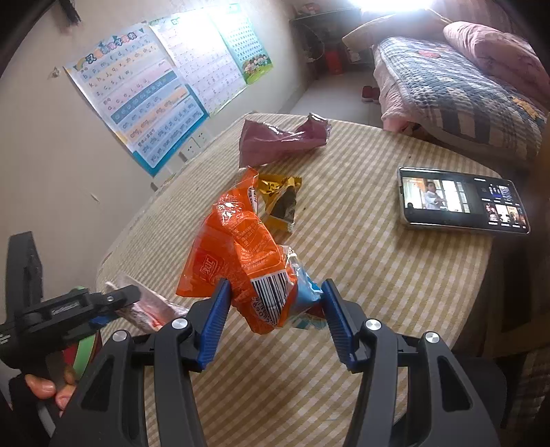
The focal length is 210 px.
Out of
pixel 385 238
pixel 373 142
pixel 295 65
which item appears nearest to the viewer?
pixel 385 238

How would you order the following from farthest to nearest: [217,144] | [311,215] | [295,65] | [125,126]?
[295,65]
[125,126]
[217,144]
[311,215]

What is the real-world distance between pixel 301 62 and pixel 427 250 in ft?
6.878

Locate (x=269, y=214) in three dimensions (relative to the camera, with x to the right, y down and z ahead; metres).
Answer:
(-0.006, -0.017, 0.211)

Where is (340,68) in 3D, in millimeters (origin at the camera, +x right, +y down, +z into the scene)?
(663, -1657, 1599)

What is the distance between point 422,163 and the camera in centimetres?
19.2

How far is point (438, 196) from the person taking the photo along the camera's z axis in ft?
0.499

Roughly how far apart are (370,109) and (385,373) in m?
1.451

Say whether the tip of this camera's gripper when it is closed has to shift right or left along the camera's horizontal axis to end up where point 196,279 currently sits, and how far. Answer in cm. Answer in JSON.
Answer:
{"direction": "left", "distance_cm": 6.1}

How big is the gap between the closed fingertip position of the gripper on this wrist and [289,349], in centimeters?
5.9

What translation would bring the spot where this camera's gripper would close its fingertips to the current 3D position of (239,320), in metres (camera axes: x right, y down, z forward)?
(-0.033, 0.043, 0.047)

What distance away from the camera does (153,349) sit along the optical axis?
63 mm

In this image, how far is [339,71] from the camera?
1.634m

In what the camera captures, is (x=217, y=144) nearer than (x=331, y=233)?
No

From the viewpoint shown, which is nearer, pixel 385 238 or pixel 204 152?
pixel 385 238

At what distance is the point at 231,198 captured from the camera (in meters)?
0.148

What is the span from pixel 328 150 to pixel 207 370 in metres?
0.291

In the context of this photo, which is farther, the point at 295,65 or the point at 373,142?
the point at 295,65

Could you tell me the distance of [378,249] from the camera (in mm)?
164

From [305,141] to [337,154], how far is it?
46 millimetres

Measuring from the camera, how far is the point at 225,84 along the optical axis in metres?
0.854

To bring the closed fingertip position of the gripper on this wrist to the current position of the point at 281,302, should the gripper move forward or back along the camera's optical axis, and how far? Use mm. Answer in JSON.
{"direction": "back", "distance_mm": 31}

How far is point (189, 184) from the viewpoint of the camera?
0.357 m

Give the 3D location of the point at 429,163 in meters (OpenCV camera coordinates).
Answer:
(0.179, -0.079, 0.187)

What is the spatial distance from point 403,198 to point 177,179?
0.399 meters

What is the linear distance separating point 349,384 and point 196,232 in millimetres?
245

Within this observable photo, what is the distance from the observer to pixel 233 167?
32.8 cm
